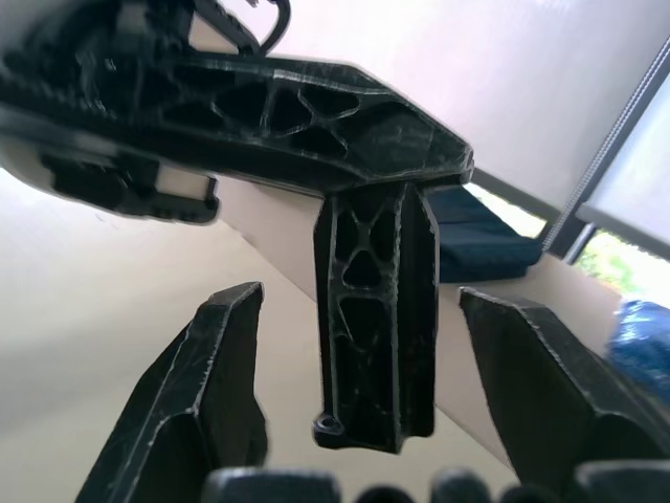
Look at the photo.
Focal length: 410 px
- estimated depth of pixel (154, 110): 0.088 meters
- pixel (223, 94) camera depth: 0.085 meters
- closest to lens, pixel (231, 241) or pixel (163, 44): Pixel (163, 44)
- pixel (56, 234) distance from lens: 0.376 meters
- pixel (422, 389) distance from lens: 0.091 meters
